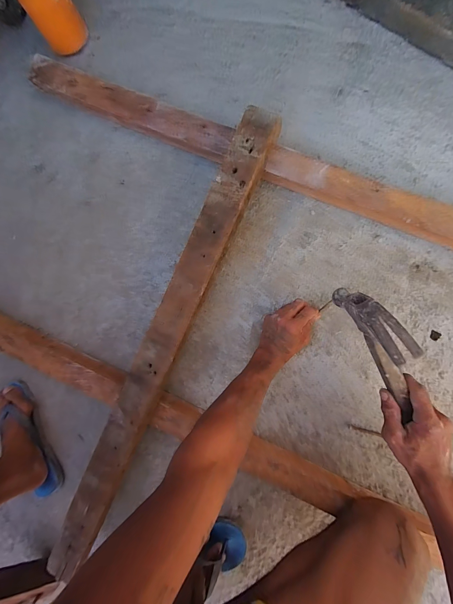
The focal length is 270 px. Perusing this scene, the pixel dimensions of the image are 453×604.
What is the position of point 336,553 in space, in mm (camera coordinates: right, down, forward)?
(152, 347, 367)

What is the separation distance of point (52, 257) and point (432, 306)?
29.83 inches

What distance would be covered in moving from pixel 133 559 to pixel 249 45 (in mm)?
776

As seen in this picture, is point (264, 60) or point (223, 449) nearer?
point (223, 449)

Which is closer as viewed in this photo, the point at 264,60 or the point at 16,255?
the point at 264,60

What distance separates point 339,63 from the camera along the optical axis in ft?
1.622

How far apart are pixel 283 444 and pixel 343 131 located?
0.600m

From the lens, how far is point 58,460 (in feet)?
1.967

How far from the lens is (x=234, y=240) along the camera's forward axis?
525 mm

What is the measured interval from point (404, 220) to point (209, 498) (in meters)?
0.479

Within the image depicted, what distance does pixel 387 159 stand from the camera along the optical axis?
0.477 m

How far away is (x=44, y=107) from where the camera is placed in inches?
24.20

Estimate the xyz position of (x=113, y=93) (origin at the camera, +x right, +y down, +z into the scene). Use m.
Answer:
(-0.212, -0.393, 0.501)

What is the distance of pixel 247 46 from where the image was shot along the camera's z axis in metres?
0.522

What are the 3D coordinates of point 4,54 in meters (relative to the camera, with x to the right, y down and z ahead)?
(-0.513, -0.572, 0.616)

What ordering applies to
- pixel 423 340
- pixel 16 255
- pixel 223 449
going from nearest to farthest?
pixel 223 449
pixel 423 340
pixel 16 255

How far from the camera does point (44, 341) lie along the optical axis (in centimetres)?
55.5

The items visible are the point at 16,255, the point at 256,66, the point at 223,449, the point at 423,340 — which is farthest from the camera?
the point at 16,255

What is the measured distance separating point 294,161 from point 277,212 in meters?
0.090

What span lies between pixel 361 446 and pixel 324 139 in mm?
574

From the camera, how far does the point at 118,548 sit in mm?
211

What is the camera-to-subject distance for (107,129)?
55.8 centimetres

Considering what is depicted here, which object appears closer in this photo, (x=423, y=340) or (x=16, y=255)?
(x=423, y=340)
